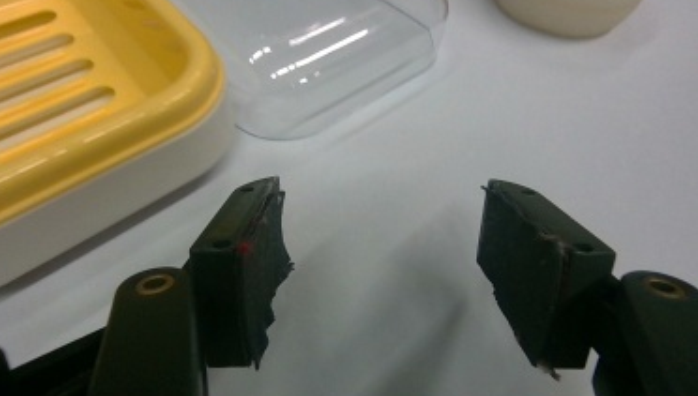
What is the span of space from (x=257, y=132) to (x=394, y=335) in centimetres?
8.1

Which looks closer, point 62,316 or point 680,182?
point 62,316

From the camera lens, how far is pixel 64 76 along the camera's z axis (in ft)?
0.47

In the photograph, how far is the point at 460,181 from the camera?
136mm

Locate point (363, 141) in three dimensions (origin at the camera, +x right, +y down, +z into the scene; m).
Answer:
(0.005, -0.020, 0.142)

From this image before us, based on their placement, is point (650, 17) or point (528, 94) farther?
point (650, 17)

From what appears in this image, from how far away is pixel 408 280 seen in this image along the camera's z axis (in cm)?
11.6

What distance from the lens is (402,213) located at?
12.8 centimetres

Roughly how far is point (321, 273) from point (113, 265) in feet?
0.19

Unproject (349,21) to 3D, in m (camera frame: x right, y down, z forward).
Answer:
(0.000, -0.076, 0.176)

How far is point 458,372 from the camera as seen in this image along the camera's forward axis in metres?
0.10

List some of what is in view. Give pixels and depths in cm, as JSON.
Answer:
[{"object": "round cream soap bar", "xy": [573, 0], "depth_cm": 16.2}, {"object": "yellow slotted soap dish", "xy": [49, 113], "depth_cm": 13.5}]

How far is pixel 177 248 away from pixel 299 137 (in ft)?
0.18

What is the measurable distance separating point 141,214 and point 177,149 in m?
0.03

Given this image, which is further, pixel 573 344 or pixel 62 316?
pixel 62 316

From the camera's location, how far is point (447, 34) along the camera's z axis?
0.580 feet

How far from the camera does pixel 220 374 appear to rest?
0.332ft

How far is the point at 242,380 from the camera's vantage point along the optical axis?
10.1 cm
